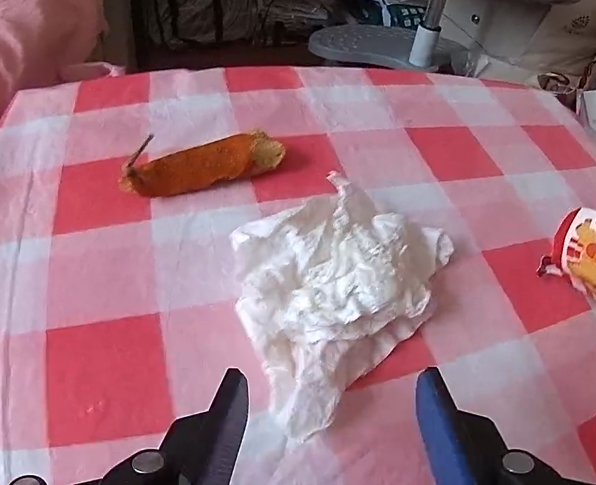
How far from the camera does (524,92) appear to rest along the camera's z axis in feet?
1.148

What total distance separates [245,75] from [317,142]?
9.2 centimetres

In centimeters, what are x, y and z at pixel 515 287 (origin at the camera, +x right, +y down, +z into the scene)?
(11.5, 2.3, 20.8)

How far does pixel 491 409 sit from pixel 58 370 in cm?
18.6

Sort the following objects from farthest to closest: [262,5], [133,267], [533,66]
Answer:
[262,5]
[533,66]
[133,267]

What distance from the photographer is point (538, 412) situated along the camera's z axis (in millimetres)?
163

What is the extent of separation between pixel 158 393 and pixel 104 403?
2.3 centimetres

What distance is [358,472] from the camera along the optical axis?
145 mm

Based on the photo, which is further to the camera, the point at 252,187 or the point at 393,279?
the point at 252,187

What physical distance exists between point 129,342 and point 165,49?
1.208 metres

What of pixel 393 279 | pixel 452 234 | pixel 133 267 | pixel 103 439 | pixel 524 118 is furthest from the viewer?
pixel 524 118

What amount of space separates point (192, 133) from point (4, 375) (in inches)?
6.85

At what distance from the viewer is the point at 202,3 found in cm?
109.0

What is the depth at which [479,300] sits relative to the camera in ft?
0.658

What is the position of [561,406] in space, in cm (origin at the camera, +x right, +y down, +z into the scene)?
(12.3, 7.6, 16.5)

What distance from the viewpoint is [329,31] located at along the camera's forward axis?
3.115 feet

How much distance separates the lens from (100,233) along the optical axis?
7.97 inches

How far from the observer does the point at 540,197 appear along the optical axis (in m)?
0.257

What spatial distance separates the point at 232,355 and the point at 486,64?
0.900 m

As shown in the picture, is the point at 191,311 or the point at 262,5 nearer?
the point at 191,311

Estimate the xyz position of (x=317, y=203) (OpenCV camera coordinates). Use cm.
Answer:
(0.9, -1.8, 19.7)

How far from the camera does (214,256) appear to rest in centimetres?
20.2

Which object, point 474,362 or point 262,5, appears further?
point 262,5
